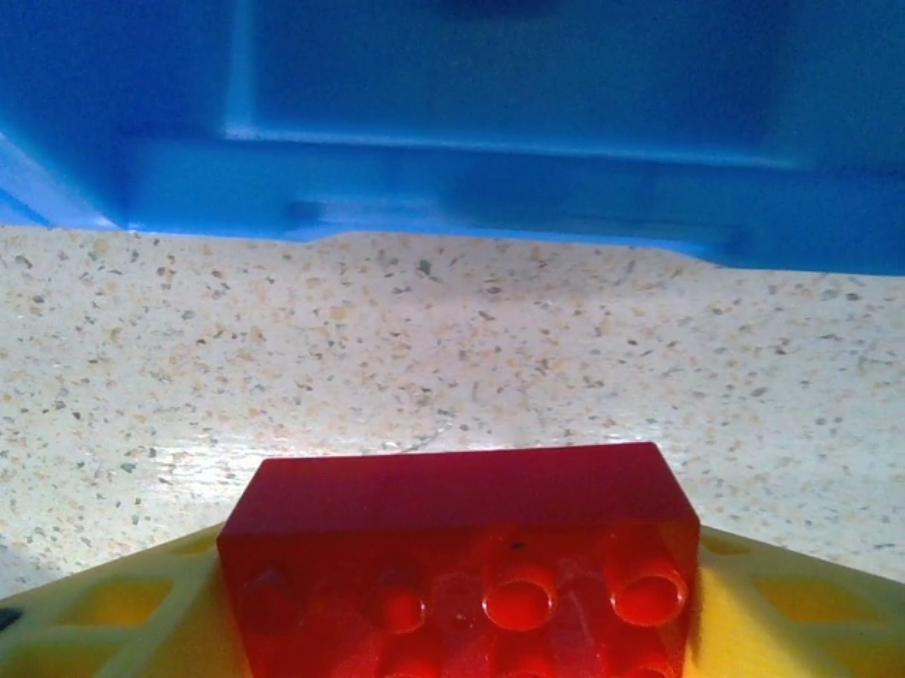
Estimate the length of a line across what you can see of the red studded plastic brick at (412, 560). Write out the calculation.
Actual size ≈ 6.4 cm
Edges: (222, 560), (695, 560)
Size in pixels = 695 - 222 = 473 px
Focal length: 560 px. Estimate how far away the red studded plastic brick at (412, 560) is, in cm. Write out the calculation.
Depth = focal length * actual size / size in pixels = 560 * 6.4 / 473 = 7.6 cm
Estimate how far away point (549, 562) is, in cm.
7.1
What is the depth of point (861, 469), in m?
0.160
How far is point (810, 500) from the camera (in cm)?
16.3
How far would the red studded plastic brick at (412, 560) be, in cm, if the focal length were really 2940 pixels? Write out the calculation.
Depth = focal length * actual size / size in pixels = 2940 * 6.4 / 473 = 39.8 cm
